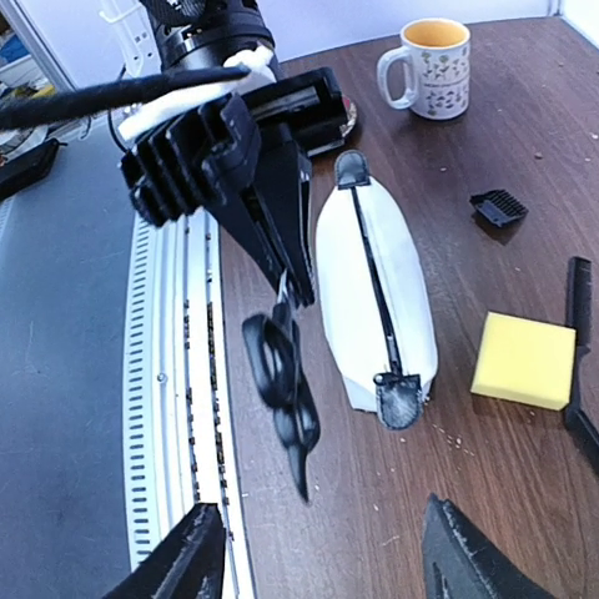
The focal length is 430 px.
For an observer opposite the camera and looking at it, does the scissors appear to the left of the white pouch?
no

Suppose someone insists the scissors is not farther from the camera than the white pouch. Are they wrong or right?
right

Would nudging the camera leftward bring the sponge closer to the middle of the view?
no

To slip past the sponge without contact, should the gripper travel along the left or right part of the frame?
left

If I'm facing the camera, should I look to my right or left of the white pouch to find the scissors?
right

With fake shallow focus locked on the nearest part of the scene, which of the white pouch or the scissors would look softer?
the white pouch

